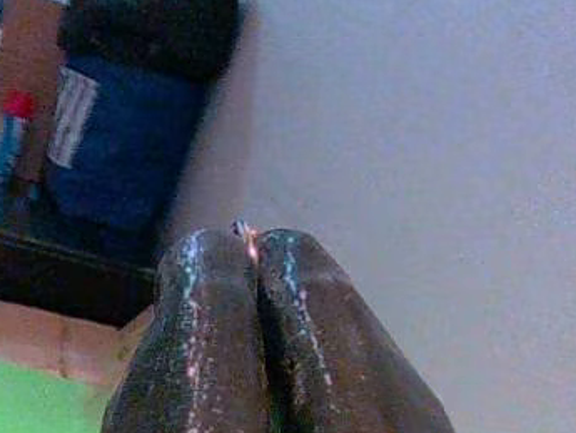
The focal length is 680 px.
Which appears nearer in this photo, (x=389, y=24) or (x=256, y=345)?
(x=256, y=345)

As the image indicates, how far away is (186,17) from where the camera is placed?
1047 mm

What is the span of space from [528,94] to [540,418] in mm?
230

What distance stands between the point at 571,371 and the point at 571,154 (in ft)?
0.47

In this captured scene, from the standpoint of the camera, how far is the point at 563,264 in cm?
45.0

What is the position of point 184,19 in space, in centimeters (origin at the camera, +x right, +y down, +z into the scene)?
(-16.4, -31.0, 104.6)

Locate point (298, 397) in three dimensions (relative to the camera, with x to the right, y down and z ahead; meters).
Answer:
(0.001, 0.017, 0.066)

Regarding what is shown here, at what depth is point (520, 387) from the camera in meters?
0.45

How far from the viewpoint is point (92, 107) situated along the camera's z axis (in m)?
1.12

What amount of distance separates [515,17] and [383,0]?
0.742ft

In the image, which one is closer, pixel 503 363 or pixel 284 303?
pixel 284 303

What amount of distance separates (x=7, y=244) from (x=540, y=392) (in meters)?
0.76

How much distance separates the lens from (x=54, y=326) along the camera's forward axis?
96.0 centimetres

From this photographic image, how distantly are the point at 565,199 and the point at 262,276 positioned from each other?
422 mm

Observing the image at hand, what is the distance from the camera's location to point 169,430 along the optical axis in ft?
0.19

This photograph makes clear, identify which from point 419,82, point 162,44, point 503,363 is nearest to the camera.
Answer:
point 503,363

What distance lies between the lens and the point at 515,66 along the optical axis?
1.767ft

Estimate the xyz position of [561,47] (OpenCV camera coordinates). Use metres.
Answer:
(0.187, -0.117, 0.498)

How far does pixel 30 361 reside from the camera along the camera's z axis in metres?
0.84

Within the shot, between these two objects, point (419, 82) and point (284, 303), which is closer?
point (284, 303)

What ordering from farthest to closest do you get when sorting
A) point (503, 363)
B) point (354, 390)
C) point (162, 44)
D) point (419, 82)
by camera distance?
point (162, 44) > point (419, 82) > point (503, 363) > point (354, 390)

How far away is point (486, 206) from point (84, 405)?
43.0 cm

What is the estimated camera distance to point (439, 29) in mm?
639
